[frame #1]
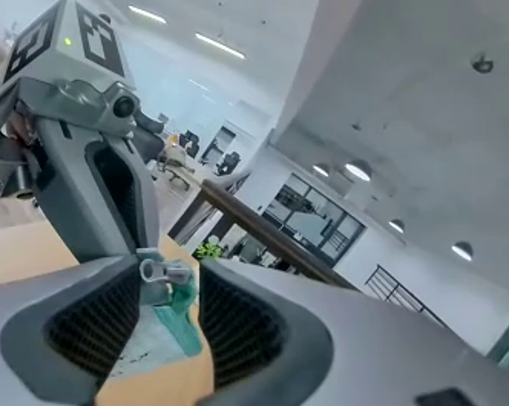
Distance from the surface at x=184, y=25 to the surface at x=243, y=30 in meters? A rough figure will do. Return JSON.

{"estimate_m": 1.9}

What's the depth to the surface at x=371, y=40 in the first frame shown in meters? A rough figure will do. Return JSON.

{"estimate_m": 2.7}

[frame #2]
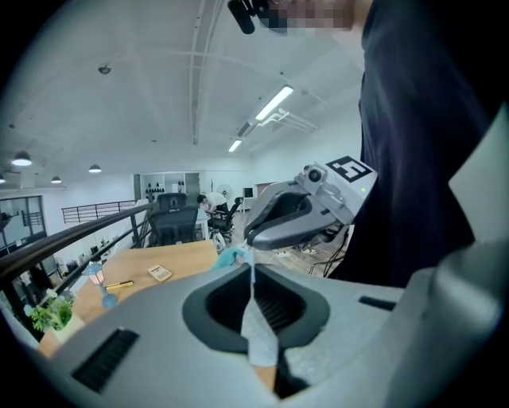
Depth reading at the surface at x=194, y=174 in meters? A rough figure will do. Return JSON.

{"estimate_m": 5.1}

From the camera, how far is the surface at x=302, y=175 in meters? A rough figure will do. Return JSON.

{"estimate_m": 0.2}

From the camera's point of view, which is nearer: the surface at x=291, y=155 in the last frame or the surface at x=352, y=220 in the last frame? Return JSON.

{"estimate": "surface at x=352, y=220 in the last frame"}

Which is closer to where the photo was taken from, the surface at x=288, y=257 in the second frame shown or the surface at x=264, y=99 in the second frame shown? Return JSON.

{"estimate": "surface at x=288, y=257 in the second frame shown"}

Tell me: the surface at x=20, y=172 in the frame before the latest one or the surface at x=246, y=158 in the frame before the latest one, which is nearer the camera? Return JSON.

{"estimate": "surface at x=20, y=172 in the frame before the latest one"}

